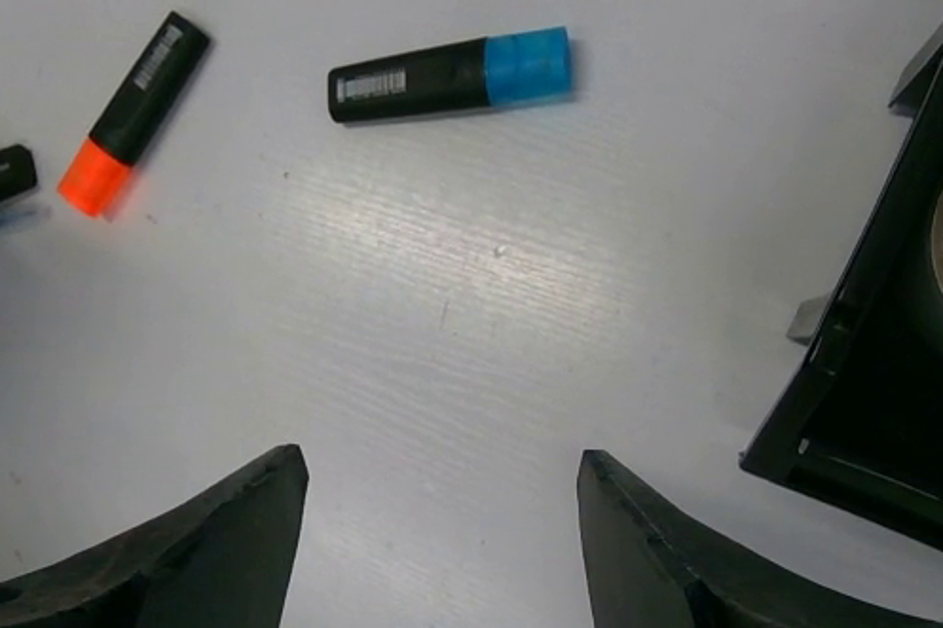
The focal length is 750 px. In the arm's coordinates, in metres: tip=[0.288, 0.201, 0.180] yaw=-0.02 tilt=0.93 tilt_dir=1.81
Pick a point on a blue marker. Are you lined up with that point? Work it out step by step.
Blue marker: at (518, 67)
Going straight down, the gripper lands at: (582, 422)
Gap right in the picture: about -0.022 m
Gap up in the picture: about 0.141 m
Picture right, in the arm's axes = (cos(yaw), sin(yaw)) = (cos(-0.02), sin(-0.02)) = (1.000, -0.020)
Picture up, in the arm's axes = (-sin(yaw), cos(yaw)) = (0.020, 1.000)
Move = gap right * picture right + gap up * picture up = -0.022 * (1.000, -0.020) + 0.141 * (0.020, 1.000) = (-0.019, 0.141) m
Target = tip + move = (0.288, 0.201) + (-0.019, 0.141) = (0.269, 0.342) m
Length of the move = sqrt((-0.019)^2 + 0.141^2) = 0.142 m
Lined up (within 0.02 m)? 0.142 >= 0.02, so no
